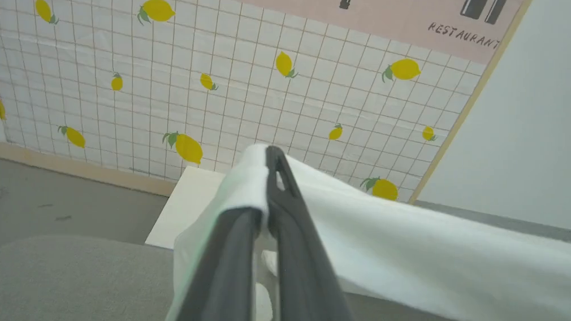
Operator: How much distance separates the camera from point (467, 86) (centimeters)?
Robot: 70.6
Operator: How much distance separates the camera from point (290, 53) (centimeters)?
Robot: 64.7
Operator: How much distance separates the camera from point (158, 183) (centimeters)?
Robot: 84.8
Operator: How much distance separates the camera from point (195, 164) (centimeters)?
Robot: 81.1
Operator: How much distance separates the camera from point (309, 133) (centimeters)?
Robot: 76.2
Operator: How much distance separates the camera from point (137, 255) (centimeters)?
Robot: 32.1
